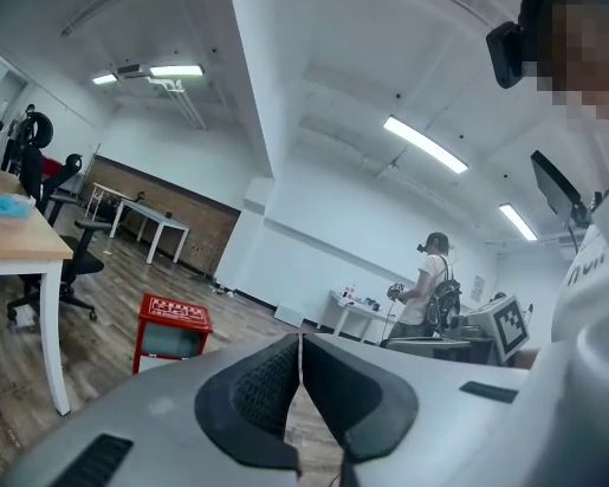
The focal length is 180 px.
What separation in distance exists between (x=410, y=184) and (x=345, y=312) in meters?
2.71

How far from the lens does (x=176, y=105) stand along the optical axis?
9.882ft

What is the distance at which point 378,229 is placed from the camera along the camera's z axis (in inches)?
126.56

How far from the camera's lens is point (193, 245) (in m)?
3.13

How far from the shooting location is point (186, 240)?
313.0 cm

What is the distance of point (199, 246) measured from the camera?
10.290ft

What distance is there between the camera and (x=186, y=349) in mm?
853

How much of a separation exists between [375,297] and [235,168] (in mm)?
3646

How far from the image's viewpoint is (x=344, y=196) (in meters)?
3.23

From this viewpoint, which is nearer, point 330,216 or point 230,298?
point 230,298

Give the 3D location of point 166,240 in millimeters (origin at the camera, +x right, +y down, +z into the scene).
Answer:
(-2806, -74, 3088)

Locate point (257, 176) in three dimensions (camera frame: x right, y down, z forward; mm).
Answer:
(-820, -1174, 2974)

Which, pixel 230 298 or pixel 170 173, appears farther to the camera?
pixel 170 173

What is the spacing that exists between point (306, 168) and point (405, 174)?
1.79 m

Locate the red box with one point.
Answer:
(173,330)

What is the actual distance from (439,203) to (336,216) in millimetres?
2232

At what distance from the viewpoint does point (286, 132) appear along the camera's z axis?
99.84 inches
